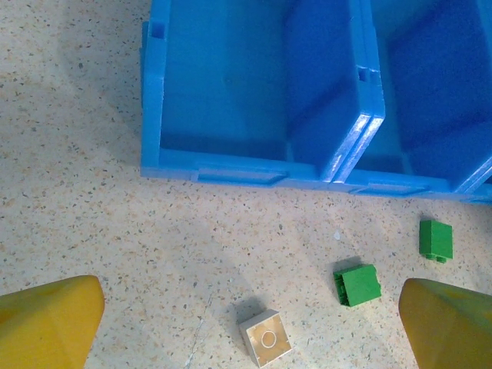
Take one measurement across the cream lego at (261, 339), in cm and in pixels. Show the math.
Actual span ~ 3.3 cm
Edge pixels: (247, 346), (284, 330)
Span in pixels = sqrt((284 - 247)**2 + (346 - 330)**2) = 40 px
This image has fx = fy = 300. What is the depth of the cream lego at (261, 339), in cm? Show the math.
Depth = focal length * actual span / span in pixels = 300 * 3.3 / 40 = 24.8 cm
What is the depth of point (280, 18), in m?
0.344
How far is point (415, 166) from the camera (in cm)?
34.5
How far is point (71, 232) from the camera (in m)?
0.232
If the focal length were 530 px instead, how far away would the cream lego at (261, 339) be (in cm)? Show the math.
Depth = focal length * actual span / span in pixels = 530 * 3.3 / 40 = 43.7 cm
